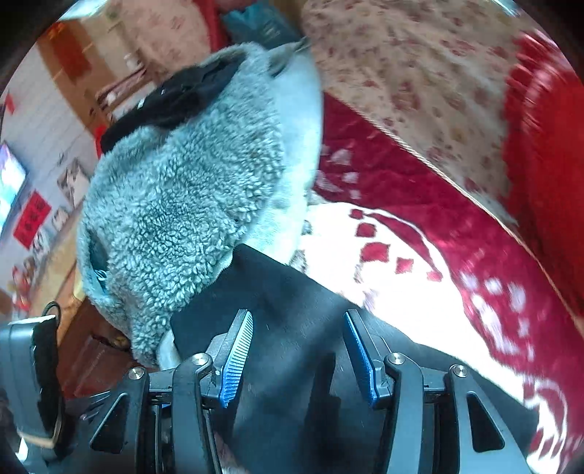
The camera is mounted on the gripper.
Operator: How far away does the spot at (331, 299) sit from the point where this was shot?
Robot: about 159 millimetres
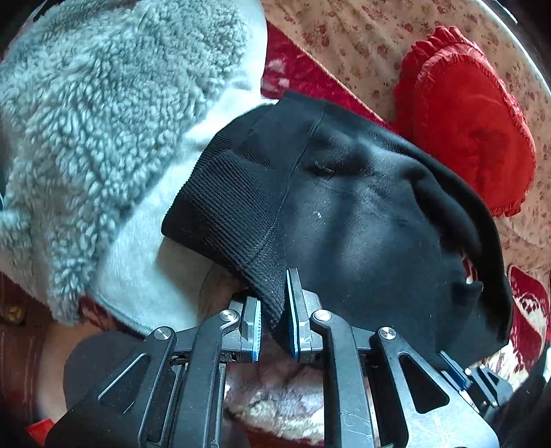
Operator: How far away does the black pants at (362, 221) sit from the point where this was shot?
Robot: about 155 millimetres
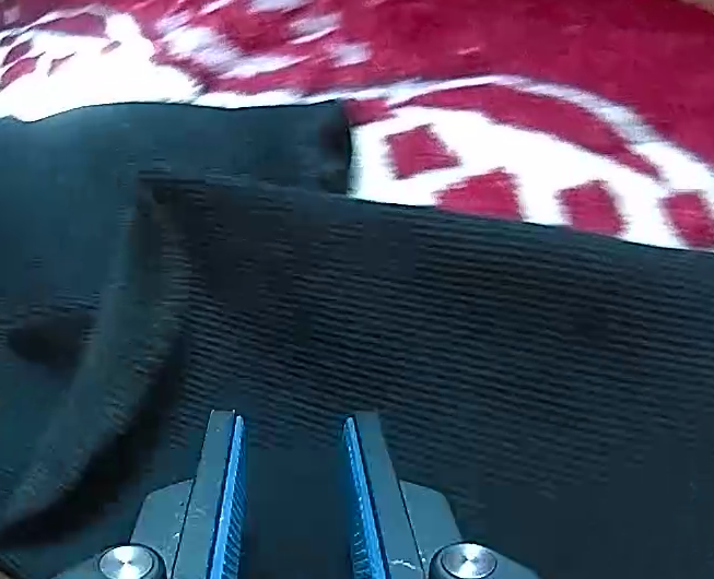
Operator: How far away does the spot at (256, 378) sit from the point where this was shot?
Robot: about 158 millimetres
